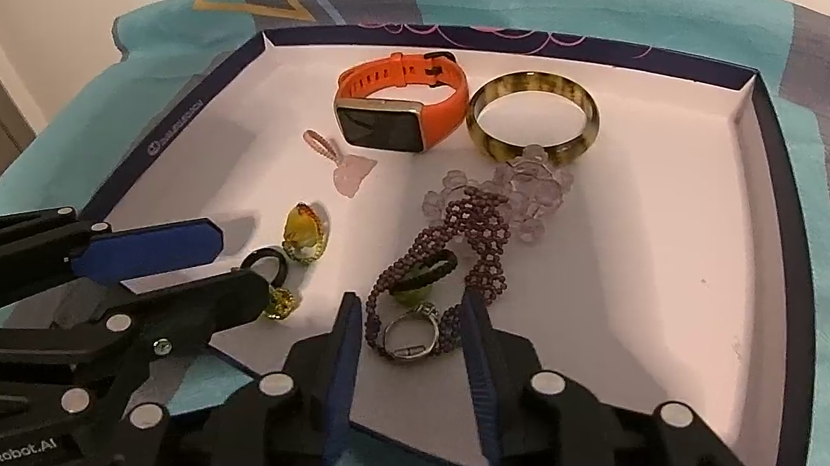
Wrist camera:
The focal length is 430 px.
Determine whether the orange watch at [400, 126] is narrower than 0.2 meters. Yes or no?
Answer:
Yes
